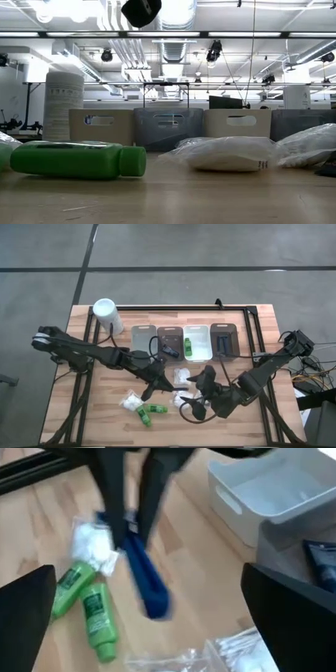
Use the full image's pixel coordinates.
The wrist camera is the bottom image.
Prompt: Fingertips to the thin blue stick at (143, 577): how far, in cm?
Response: About 0.5 centimetres

